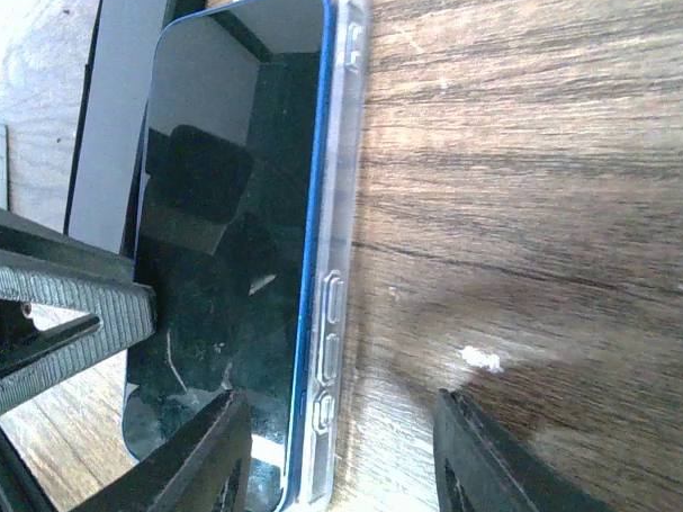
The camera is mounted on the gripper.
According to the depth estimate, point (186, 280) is 5.3 inches from the camera.
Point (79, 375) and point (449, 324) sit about 8.6 inches from each other.
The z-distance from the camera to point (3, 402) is 4.9 inches.
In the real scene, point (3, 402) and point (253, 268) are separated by 3.3 inches, point to point.
